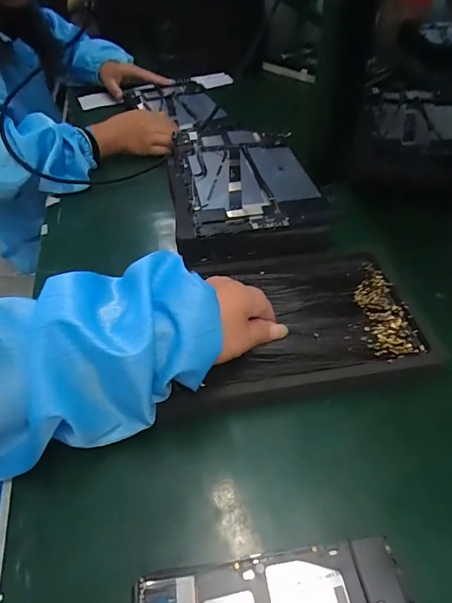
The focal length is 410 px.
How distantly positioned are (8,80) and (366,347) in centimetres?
64.5

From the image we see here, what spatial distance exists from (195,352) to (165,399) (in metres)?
0.055

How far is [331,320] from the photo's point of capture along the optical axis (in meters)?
0.379

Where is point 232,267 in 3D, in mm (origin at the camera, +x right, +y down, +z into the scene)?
(7, -36, 435)

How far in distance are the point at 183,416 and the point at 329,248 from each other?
9.14 inches

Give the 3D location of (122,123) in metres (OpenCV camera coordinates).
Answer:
(-0.152, -0.262, 0.610)

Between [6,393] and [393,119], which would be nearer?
[6,393]

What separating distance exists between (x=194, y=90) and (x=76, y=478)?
71.4 centimetres

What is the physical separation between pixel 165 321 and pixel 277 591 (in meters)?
0.170

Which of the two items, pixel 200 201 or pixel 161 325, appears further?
pixel 200 201

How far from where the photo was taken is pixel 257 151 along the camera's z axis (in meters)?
0.540

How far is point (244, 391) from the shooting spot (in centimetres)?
32.5

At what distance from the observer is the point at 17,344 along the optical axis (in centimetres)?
25.2

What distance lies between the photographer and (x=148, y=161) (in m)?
0.608

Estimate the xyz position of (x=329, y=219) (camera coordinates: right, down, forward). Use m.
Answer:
(0.106, -0.083, 0.424)

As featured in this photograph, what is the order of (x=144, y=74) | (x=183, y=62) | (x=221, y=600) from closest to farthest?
(x=221, y=600), (x=144, y=74), (x=183, y=62)

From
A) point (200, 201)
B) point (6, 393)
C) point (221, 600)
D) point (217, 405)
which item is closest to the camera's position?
point (221, 600)

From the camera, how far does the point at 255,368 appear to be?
1.144 feet

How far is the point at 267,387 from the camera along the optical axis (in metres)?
0.328

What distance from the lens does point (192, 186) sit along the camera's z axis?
1.539 ft

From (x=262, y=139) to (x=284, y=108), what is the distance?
221 mm

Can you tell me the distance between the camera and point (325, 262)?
0.430 metres
